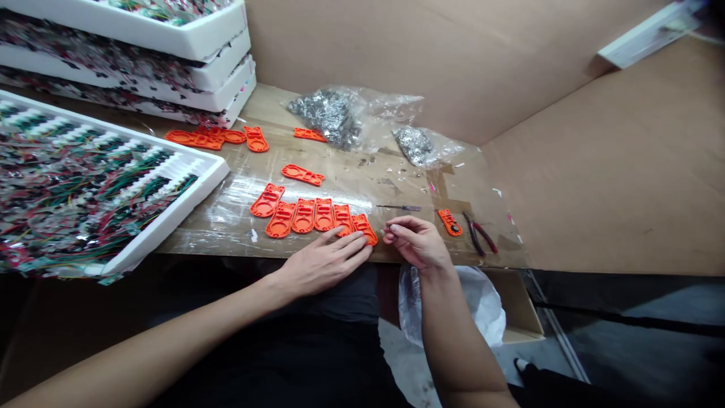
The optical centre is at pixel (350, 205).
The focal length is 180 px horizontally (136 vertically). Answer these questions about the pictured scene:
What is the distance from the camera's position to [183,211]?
0.903 ft

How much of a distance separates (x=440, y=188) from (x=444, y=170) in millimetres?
99

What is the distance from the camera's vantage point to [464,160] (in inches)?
25.26

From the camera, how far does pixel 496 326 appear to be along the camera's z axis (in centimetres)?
52.4

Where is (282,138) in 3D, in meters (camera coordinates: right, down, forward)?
(-0.160, -0.208, 0.421)

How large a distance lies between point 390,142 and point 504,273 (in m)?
0.799

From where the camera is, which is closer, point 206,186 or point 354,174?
point 206,186

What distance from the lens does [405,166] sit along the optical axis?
20.45 inches

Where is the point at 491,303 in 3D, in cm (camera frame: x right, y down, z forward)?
(42.5, 39.3, 53.8)

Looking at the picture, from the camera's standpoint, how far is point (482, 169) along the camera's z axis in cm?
64.4

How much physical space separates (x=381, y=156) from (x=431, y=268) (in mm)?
389

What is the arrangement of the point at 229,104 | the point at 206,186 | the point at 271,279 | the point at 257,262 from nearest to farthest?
the point at 271,279 < the point at 206,186 < the point at 229,104 < the point at 257,262

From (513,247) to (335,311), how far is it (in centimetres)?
53.0

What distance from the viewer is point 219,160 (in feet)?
1.028

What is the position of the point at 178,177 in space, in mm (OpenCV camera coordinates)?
(-276, -60, 288)

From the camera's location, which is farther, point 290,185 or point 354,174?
point 354,174

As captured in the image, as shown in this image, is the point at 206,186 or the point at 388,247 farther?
the point at 388,247

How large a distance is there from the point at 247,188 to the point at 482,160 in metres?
0.791

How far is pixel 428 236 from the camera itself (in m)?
0.307

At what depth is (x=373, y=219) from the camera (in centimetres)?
40.1

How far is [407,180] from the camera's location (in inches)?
19.46

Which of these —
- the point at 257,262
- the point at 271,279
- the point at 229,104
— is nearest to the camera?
the point at 271,279

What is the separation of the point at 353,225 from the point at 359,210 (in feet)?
0.172
